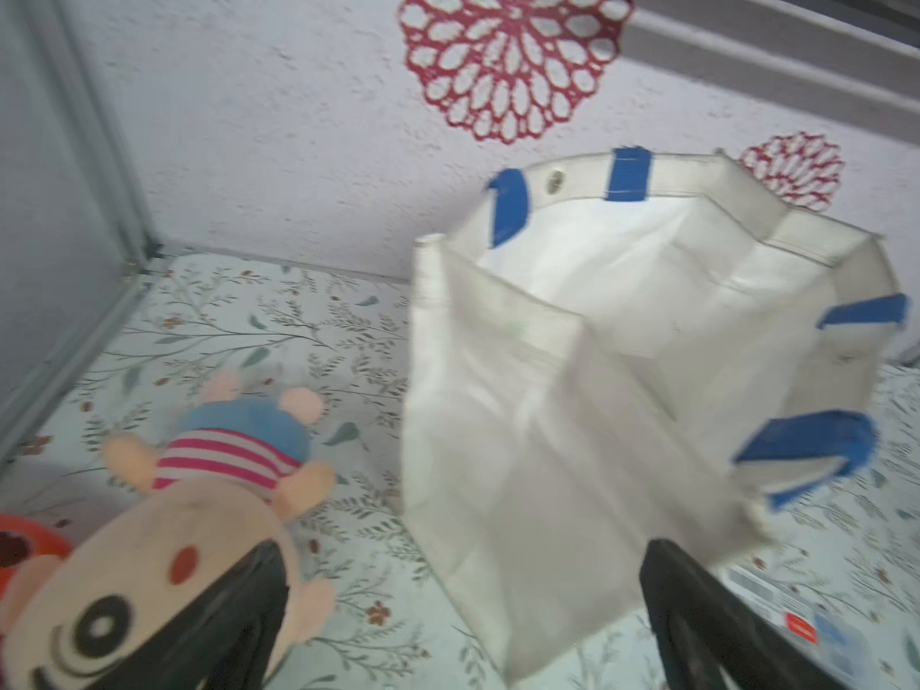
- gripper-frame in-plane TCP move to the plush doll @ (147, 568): Left by 5.8 in, down by 3.0 in.
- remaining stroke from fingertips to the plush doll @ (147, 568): 1.9 in.
